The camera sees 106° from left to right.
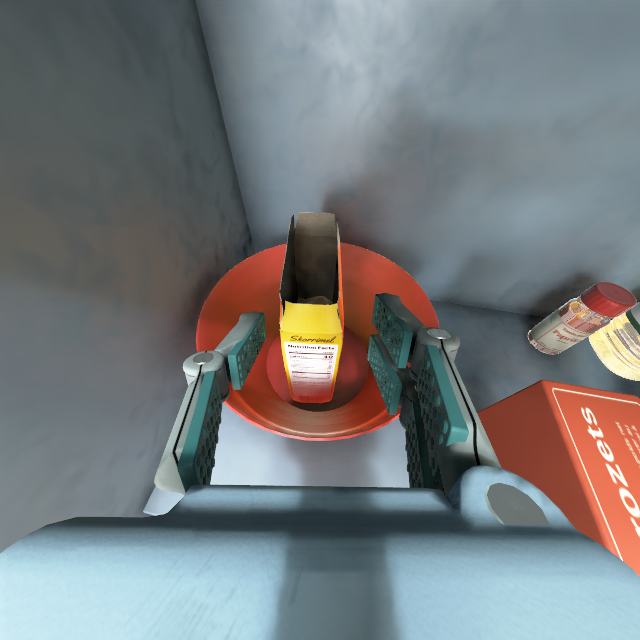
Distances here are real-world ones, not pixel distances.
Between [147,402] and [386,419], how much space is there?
0.20m

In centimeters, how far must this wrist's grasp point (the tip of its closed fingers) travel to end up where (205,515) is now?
9.8

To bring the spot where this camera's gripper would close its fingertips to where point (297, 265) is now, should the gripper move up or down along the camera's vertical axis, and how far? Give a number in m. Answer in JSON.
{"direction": "up", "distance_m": 0.070}

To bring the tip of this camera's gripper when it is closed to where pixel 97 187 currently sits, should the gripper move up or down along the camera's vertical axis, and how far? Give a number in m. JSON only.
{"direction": "up", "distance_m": 0.089}

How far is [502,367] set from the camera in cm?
31.7

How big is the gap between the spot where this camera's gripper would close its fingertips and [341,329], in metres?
0.03

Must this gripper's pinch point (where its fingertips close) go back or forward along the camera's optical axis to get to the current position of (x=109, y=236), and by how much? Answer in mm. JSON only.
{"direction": "forward", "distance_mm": 21}

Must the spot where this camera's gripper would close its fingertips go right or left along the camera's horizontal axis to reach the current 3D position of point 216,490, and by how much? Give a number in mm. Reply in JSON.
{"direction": "left", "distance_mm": 16}

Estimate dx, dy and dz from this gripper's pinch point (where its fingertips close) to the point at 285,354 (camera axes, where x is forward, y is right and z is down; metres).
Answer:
(0.054, -0.026, 0.016)

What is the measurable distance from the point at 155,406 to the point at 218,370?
0.17 metres

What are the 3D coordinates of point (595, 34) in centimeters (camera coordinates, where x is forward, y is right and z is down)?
(16.4, 19.1, -19.8)

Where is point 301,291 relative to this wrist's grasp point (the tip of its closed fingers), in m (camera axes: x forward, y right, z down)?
(0.160, -0.022, -0.046)

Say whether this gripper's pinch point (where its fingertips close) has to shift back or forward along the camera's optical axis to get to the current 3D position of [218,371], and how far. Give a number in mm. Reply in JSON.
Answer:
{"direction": "back", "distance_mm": 38}

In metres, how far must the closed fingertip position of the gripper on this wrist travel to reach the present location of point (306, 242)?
0.14

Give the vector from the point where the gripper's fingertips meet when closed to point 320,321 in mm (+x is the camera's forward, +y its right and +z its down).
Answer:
(23, 1, -10)

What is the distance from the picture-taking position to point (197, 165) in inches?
8.59

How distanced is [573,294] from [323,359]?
0.38m

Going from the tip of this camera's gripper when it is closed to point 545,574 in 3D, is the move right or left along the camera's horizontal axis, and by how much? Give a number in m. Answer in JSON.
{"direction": "right", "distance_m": 0.027}

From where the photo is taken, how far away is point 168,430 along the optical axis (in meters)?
0.24

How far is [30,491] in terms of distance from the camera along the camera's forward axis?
0.429 feet
